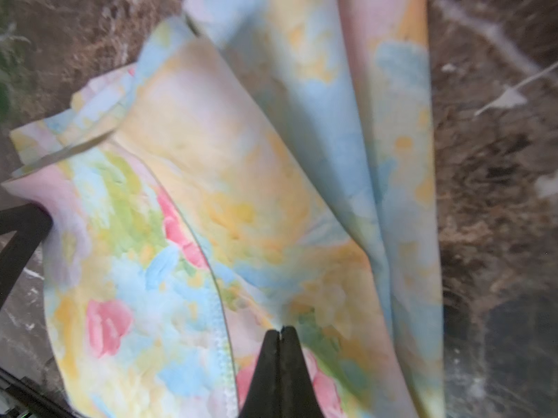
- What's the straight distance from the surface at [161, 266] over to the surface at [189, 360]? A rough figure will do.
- about 2 inches
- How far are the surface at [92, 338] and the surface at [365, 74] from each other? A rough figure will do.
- about 8 inches
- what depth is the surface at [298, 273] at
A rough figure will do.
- about 4 inches
